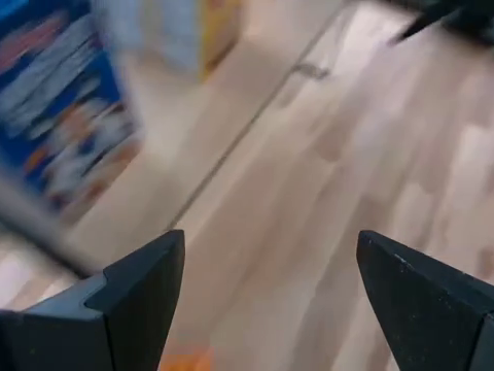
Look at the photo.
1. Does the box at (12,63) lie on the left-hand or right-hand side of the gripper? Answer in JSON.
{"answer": "left"}
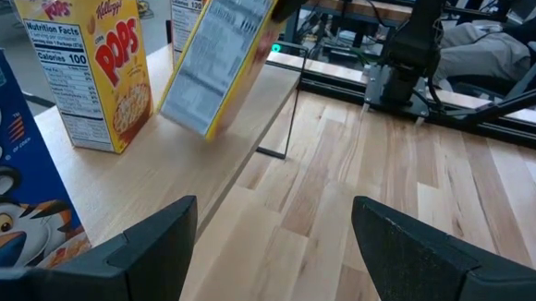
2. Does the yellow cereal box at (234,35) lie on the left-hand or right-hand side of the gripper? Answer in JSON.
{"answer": "left"}
